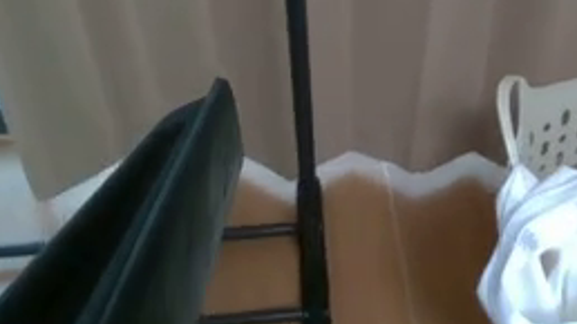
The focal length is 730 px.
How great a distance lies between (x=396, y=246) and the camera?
1116mm

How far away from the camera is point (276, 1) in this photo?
3.328 feet

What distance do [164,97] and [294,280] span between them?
1.058 feet

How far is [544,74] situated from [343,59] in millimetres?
309

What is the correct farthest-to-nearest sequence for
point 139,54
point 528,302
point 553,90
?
point 139,54
point 553,90
point 528,302

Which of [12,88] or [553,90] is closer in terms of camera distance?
[553,90]

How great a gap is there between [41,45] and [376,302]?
1.884 feet

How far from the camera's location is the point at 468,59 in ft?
3.587

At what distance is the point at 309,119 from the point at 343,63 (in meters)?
0.274

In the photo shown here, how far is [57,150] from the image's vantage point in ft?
3.809

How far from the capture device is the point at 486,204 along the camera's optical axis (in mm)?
1174

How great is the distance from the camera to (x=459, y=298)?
103.2 cm

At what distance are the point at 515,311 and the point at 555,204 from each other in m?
0.111

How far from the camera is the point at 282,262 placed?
3.642 ft

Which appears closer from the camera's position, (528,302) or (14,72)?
(528,302)

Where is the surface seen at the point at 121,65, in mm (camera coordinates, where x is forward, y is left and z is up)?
(1090, 223, 134)

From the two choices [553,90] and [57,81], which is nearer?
[553,90]

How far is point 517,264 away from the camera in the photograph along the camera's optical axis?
0.651 meters

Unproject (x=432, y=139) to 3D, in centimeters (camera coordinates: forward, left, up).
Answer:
(116.6, -23.5, 3.6)

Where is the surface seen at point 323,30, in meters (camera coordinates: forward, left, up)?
(1.078, -0.054, 0.192)

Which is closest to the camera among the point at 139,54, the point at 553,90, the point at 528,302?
the point at 528,302

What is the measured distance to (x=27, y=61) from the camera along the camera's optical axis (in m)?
1.070

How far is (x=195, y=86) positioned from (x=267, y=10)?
17.6 centimetres
